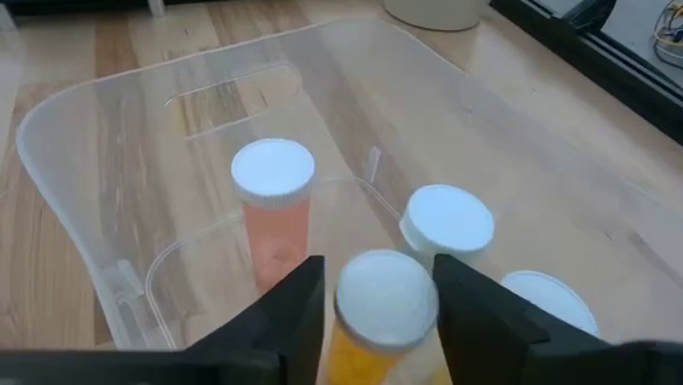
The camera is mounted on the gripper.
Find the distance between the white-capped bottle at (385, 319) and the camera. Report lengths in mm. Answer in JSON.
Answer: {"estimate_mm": 90}
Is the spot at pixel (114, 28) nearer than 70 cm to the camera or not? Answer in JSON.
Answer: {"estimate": true}
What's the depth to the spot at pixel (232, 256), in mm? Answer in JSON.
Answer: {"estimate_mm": 178}
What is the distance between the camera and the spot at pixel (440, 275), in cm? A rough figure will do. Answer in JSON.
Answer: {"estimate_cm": 9}
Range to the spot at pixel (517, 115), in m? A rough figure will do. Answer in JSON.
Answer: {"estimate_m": 0.28}
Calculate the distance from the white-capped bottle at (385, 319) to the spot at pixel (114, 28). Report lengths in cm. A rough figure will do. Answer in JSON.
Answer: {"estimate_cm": 33}
